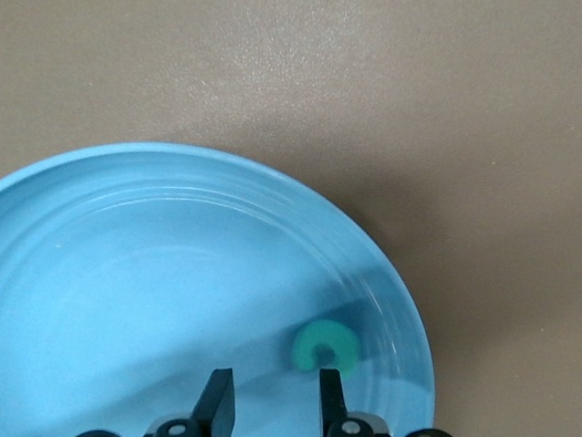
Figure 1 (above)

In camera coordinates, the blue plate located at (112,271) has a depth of 17 cm.
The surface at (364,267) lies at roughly 15 cm from the camera.
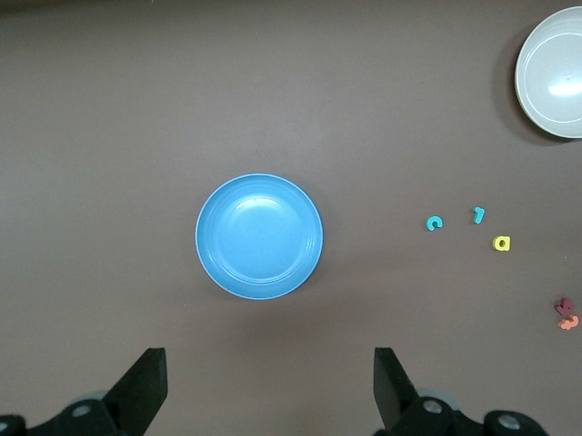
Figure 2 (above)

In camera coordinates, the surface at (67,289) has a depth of 57 cm.
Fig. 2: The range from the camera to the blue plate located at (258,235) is 57 cm.
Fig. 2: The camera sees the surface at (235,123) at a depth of 56 cm.
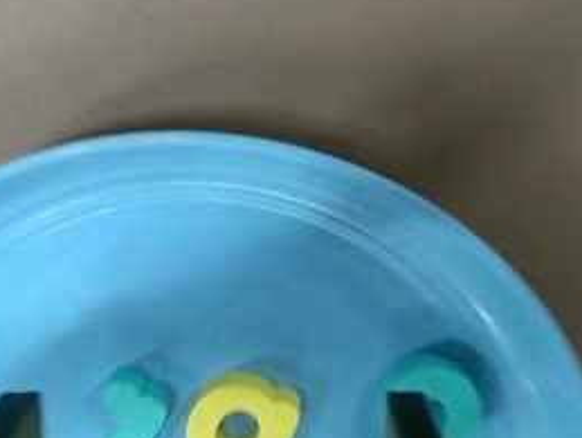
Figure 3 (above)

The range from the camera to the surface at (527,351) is 21 cm.
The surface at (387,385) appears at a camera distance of 22 cm.
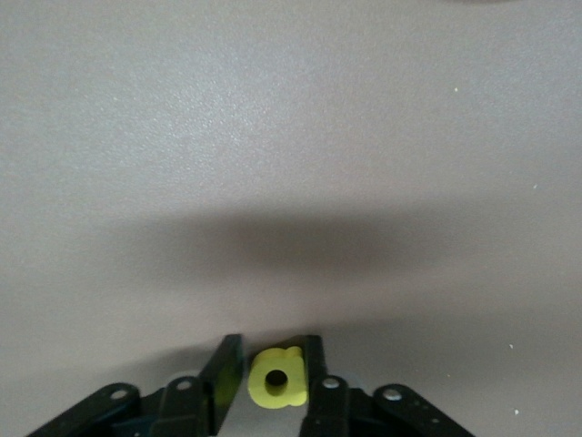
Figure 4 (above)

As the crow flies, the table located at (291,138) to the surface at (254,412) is 12 cm.
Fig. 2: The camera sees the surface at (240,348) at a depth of 59 cm.
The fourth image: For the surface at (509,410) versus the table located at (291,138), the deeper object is the surface at (509,410).
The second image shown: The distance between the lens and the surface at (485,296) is 59 cm.
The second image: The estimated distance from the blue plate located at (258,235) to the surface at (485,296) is 39 cm.
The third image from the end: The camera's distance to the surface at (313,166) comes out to 57 cm.
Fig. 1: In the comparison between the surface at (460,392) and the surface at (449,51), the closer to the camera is the surface at (449,51).
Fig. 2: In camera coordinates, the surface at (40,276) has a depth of 57 cm.
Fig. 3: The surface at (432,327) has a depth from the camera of 22 cm.
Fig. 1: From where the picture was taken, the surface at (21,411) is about 17 cm away.
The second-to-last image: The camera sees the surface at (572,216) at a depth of 22 cm.
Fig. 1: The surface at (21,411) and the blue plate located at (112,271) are 7 cm apart.
